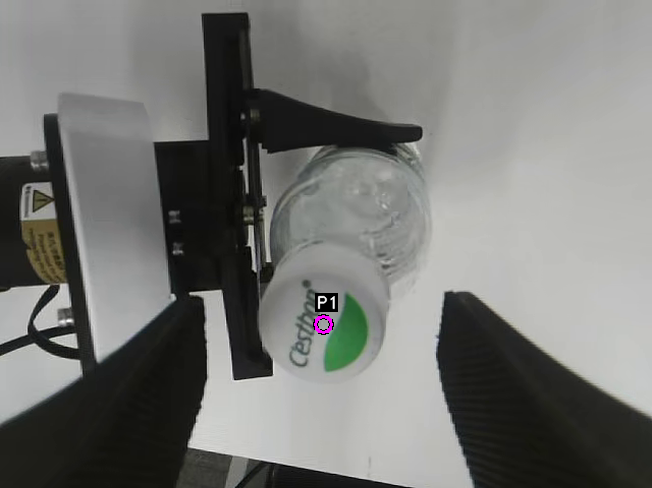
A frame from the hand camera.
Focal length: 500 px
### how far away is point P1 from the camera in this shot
~12.5 centimetres

